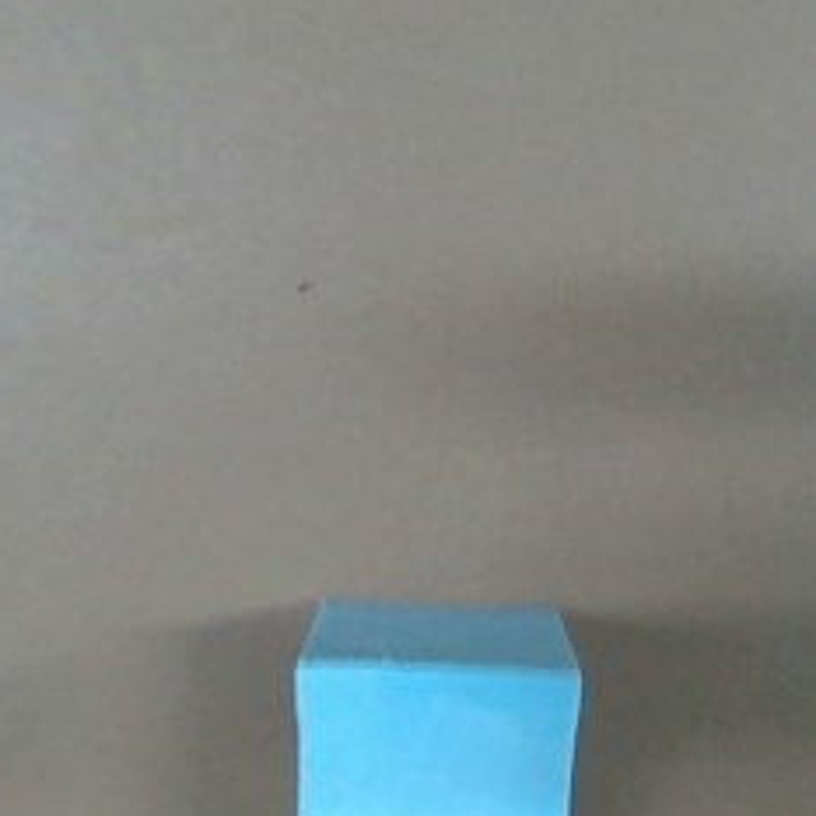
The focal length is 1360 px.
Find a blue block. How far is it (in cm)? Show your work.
Location: (436, 709)
Edges: (303, 773), (569, 781)
Apparent size = sqrt((569 - 303)^2 + (781 - 773)^2) = 266 px
True size ≈ 5.5 cm
Distance = focal length * true size / apparent size = 1360 * 5.5 / 266 = 28.1 cm
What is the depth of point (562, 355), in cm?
32.3
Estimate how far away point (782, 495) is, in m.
0.330
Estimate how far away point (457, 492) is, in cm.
32.8
